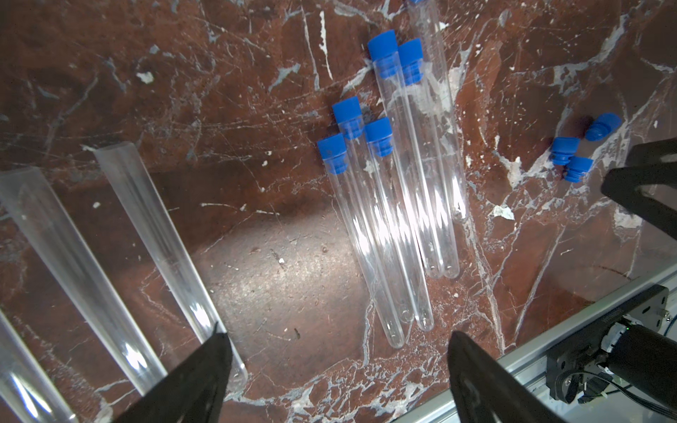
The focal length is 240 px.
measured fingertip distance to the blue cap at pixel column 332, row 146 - 9.3 cm
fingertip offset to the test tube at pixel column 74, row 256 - left 13.3 cm, up 1.5 cm and forward 3.5 cm
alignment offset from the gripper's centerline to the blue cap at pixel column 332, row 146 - left 0.3 cm and up 5.8 cm
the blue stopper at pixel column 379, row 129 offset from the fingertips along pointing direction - 8.5 cm
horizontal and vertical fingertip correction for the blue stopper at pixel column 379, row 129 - right 2.5 cm and up 6.4 cm
